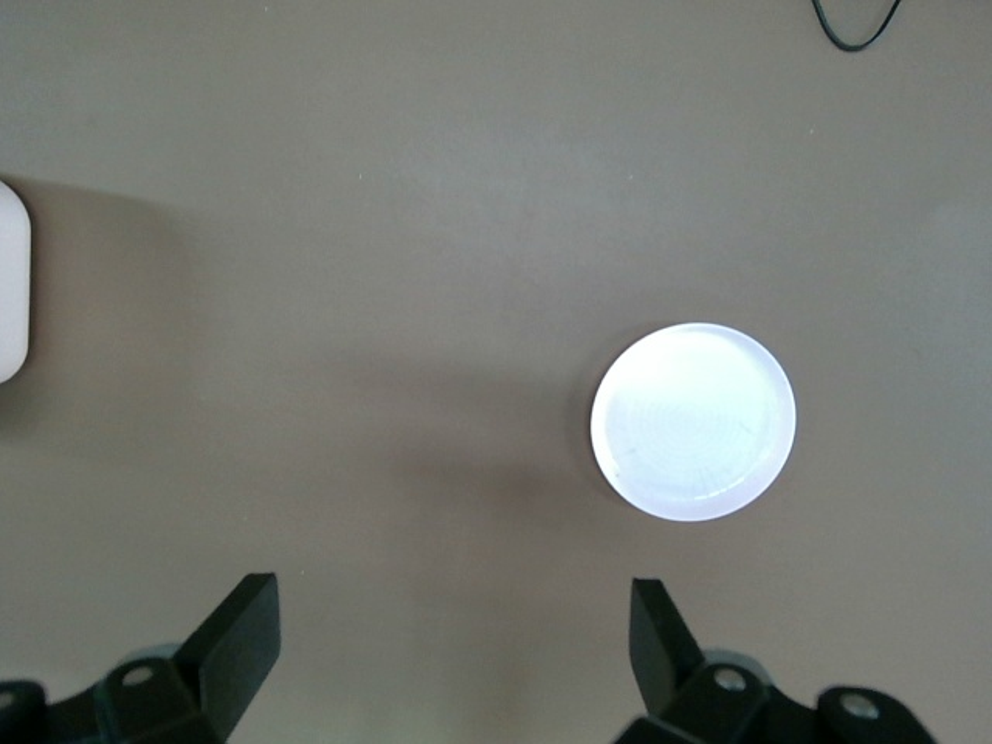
What's the along-axis gap between the gripper tips and the white plate seen at [693, 406]?
[1] 0.393m
[2] 0.242m
[3] 0.638m
[4] 1.037m
=> 1
How far is the white plate seen at [693, 406] laterally from where the fingertips are?
[1] left: 0.195m
[2] right: 0.195m
=> 2
